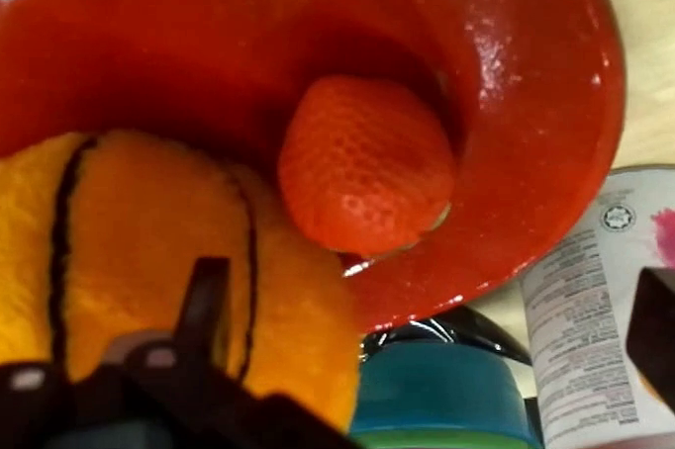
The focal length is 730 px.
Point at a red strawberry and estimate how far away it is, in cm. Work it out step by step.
Pixel: (367, 166)
Edge pixels: (283, 143), (453, 192)
Apparent size = √((453 − 283)² + (192 − 143)²) = 177 px
Real size ≈ 4.1 cm
Distance from the camera = focal length × real size ÷ apparent size = 730 × 4.1 ÷ 177 = 16.9 cm
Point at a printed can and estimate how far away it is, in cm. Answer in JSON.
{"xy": [606, 320], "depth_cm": 20.2}
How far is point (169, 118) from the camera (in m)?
0.19
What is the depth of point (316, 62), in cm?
17.4
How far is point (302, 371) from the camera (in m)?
0.18
